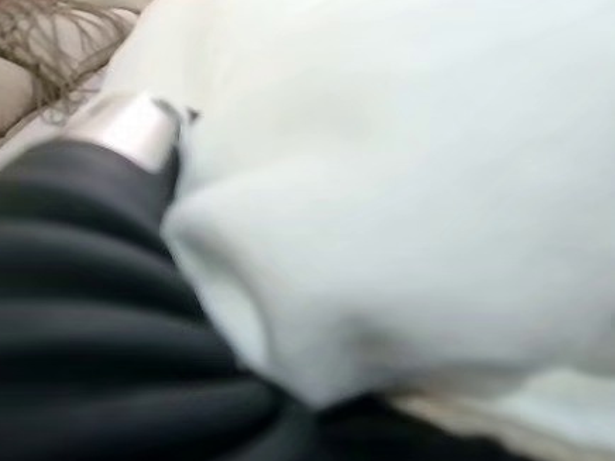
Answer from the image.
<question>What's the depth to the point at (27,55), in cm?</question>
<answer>Estimated at 82.2 cm.</answer>
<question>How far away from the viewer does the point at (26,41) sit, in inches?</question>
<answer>Depth: 32.8 in.</answer>
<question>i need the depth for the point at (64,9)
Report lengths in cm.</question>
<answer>Somewhere near 91.7 cm.</answer>
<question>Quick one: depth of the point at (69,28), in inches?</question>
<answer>Somewhere near 34.5 in.</answer>
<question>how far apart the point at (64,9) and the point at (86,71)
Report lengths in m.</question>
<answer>Roughly 0.179 m.</answer>
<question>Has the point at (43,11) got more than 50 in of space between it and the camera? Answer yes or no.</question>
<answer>no</answer>
